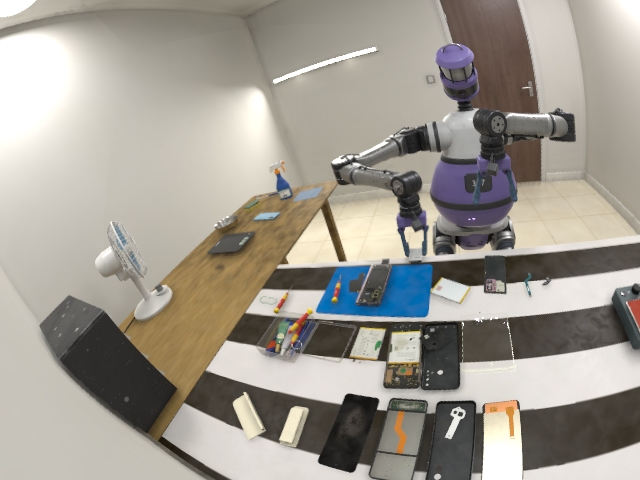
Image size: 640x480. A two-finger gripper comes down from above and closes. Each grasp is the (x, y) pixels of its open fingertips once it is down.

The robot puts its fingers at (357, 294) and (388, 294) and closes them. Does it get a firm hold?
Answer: Yes

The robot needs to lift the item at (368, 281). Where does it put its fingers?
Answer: [[360, 285], [391, 286]]

